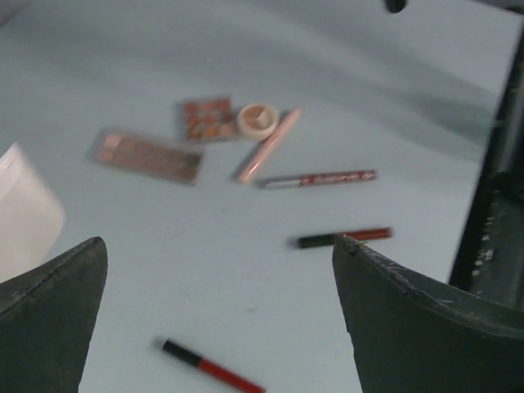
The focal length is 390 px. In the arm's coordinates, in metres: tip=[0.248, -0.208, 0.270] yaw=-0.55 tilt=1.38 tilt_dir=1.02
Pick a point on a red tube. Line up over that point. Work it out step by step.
Red tube: pixel (213, 370)
Going straight down, the gripper lands at: (225, 344)
Gap right in the image ≈ -0.011 m
Gap up in the image ≈ -0.023 m
Image right, in the arm's axes = (cos(yaw), sin(yaw)) = (cos(-0.55), sin(-0.55)) = (0.853, -0.523)
Image up, in the arm's axes = (-sin(yaw), cos(yaw)) = (0.523, 0.853)
Move = gap right × image right + gap up × image up = -0.011 × (0.853, -0.523) + (-0.023) × (0.523, 0.853) = (-0.021, -0.014) m
Target = tip + move = (0.248, -0.208) + (-0.021, -0.014) = (0.227, -0.222) m
Length of the move = √((-0.021)² + (-0.014)²) = 0.025 m
Already lined up (within 0.02 m)? 0.025 ≥ 0.02, so no
